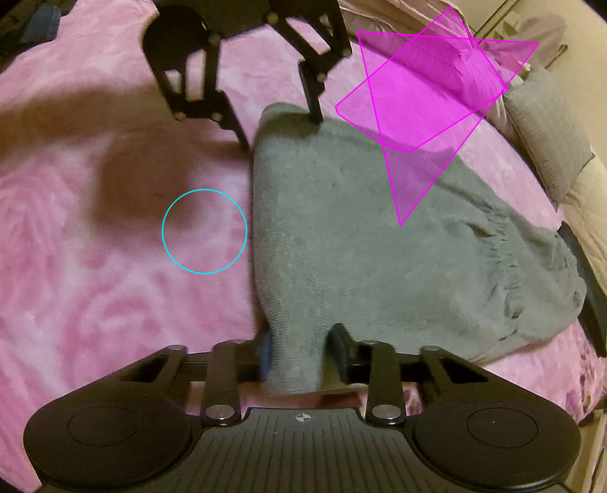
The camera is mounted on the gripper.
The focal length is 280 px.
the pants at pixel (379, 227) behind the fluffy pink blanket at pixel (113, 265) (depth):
7 centimetres
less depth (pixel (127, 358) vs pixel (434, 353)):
pixel (434, 353)
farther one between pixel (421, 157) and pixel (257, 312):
pixel (421, 157)
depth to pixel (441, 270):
20 centimetres
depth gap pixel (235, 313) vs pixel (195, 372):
7 centimetres
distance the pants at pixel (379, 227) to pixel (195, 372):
16 centimetres
